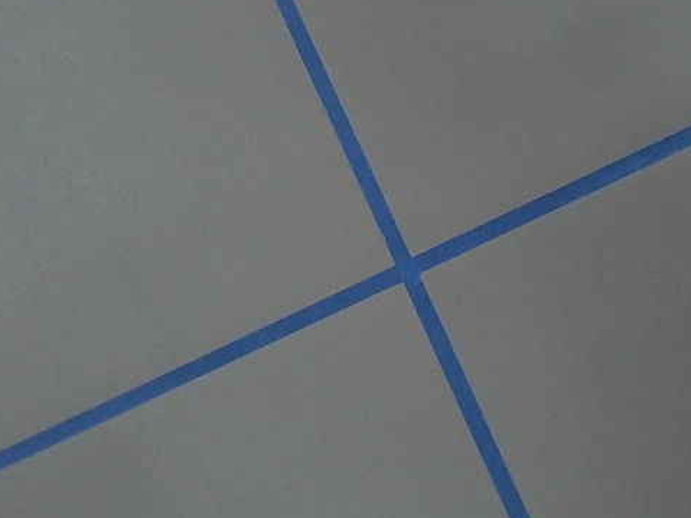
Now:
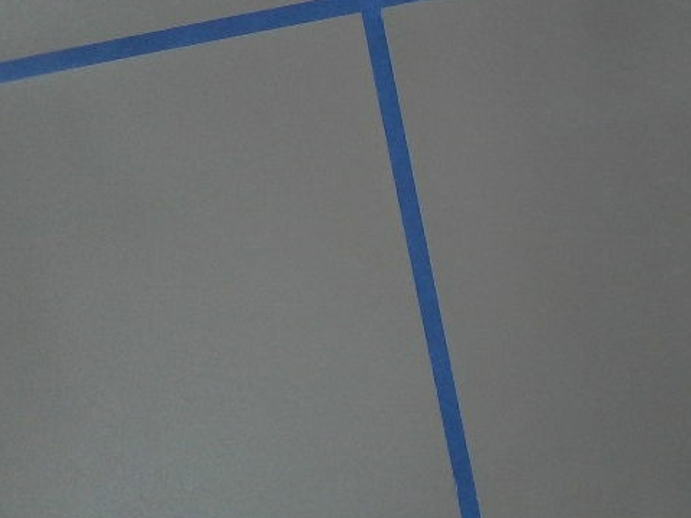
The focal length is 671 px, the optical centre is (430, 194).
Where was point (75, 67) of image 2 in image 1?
[172, 388]
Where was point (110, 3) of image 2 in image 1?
[191, 326]
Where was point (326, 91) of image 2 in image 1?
[388, 359]
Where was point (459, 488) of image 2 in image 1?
out of view
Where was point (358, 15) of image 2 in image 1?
[401, 284]
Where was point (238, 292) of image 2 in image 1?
out of view
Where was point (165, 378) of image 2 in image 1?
out of view
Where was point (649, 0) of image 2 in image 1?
[658, 206]
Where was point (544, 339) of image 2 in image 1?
out of view
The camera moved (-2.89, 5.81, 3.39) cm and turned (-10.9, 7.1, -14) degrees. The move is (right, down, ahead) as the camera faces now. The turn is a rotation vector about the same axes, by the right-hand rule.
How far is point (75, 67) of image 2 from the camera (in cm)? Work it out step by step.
Match in image 1: (172, 388)
Lens distortion: small
Corrected for the turn = (172, 388) rotated by (10.9, -7.1, 14) degrees = (55, 184)
Shift in y = 184 - 67 = 117 px
Pixels from centre = 184 - 194 = -10 px
Depth = (focal length * move down - pixels from centre * move ahead) / shift = (671 * 5.81 - (-10) * 3.39) / 117 = (3898.51 - (-33.9)) / 117 = 3932.41 / 117 = 33.6 cm
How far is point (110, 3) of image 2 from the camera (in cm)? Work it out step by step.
Match in image 1: (191, 326)
Lens distortion: small
Corrected for the turn = (191, 326) rotated by (10.9, -7.1, 14) degrees = (86, 127)
Shift in y = 127 - 3 = 124 px
Pixels from centre = 127 - 194 = -67 px
Depth = (focal length * move down - pixels from centre * move ahead) / shift = (671 * 5.81 - (-67) * 3.39) / 124 = (3898.51 - (-227.13)) / 124 = 4125.64 / 124 = 33.3 cm
